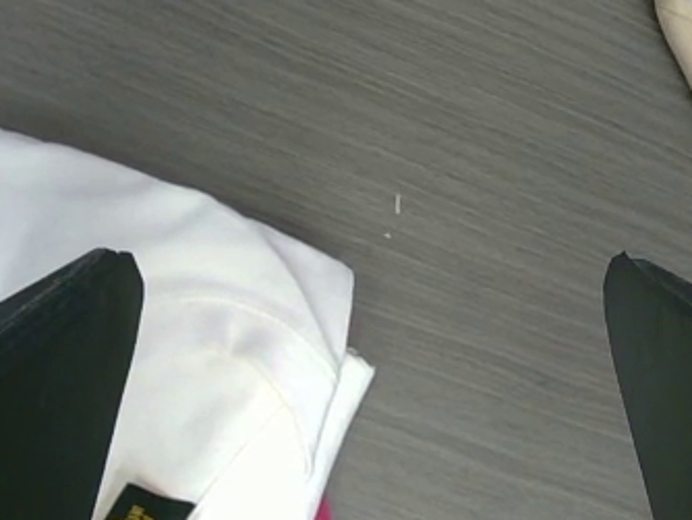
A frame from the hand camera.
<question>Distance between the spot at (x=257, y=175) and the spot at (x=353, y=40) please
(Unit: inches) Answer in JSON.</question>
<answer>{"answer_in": 3.6}</answer>
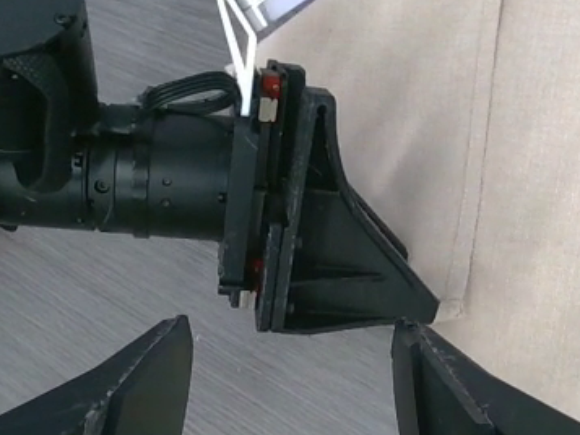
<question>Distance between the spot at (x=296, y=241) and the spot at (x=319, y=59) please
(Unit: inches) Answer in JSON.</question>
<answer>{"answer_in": 7.5}</answer>
